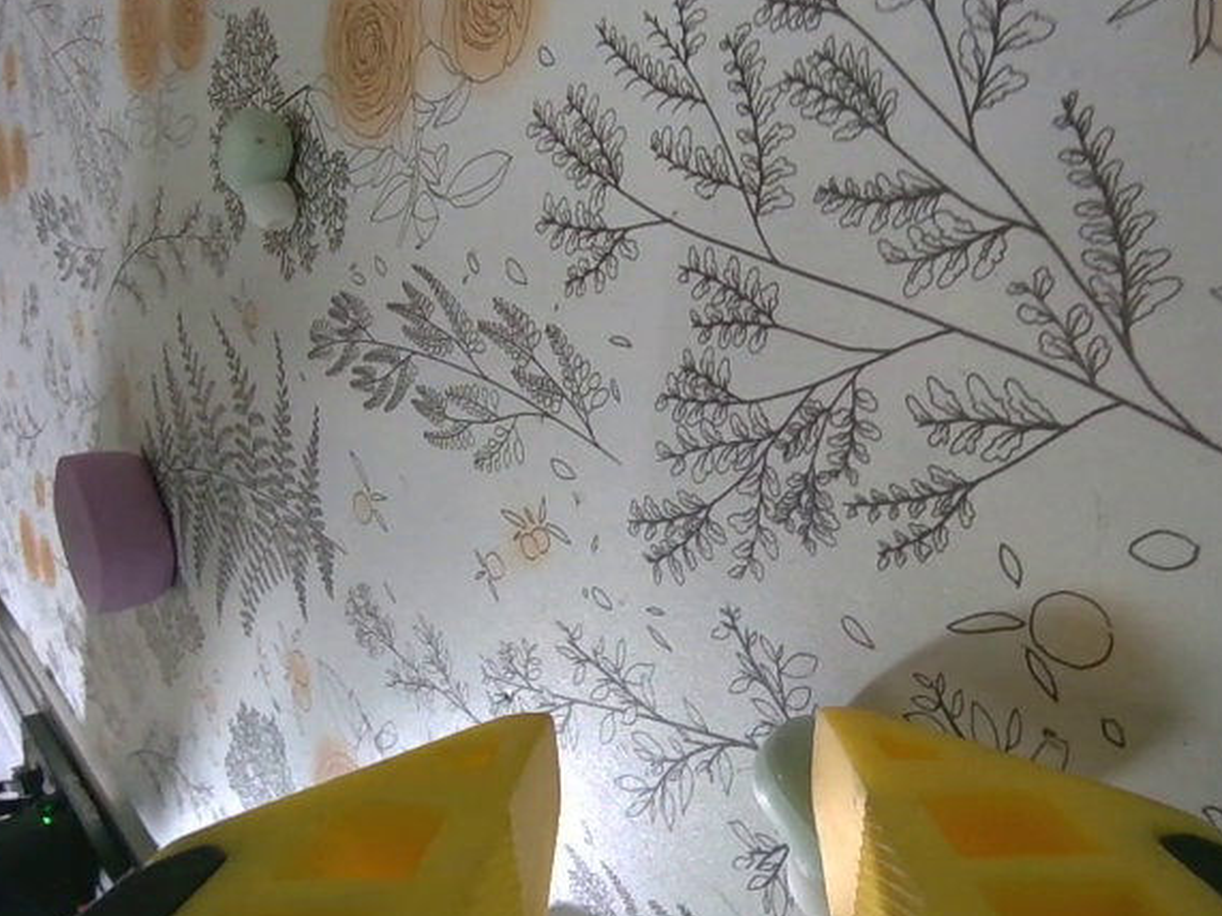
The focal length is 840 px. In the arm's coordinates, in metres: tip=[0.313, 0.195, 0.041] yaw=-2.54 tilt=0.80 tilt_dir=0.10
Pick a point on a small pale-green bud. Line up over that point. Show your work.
Small pale-green bud: at (784, 784)
Where the gripper would land: (832, 672)
Gap right in the picture ≈ -0.004 m
Gap up in the picture ≈ -0.016 m
Picture right, in the arm's axes = (cos(yaw), sin(yaw)) = (cos(-2.54), sin(-2.54)) = (-0.824, -0.566)
Picture up, in the arm's axes = (-sin(yaw), cos(yaw)) = (0.566, -0.824)
Move = gap right · picture right + gap up · picture up = -0.004 · (-0.824, -0.566) + (-0.016) · (0.566, -0.824) = (-0.006, 0.015) m
New position = tip + move = (0.313, 0.195) + (-0.006, 0.015) = (0.307, 0.210) m
Length of the move = √((-0.006)² + 0.015²) = 0.016 m
Lined up before moving (within 0.02 m)? 0.016 < 0.02, so yes
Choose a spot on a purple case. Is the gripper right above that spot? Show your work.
Purple case: at (114, 531)
Where the gripper would land: (832, 672)
Gap right in the picture ≈ -0.267 m
Gap up in the picture ≈ -0.009 m, ignoring height (the point only appears above the landing spot because of the viewpoint)
Picture right, in the arm's axes = (cos(yaw), sin(yaw)) = (cos(-2.54), sin(-2.54)) = (-0.824, -0.566)
Picture up, in the arm's axes = (-sin(yaw), cos(yaw)) = (0.566, -0.824)
Move = gap right · picture right + gap up · picture up = -0.267 · (-0.824, -0.566) + (-0.009) · (0.566, -0.824) = (0.215, 0.159) m
New position = tip + move = (0.313, 0.195) + (0.215, 0.159) = (0.528, 0.354) m
Length of the move = √(0.215² + 0.159²) = 0.267 m
Lined up (within 0.02 m)? 0.267 ≥ 0.02, so no
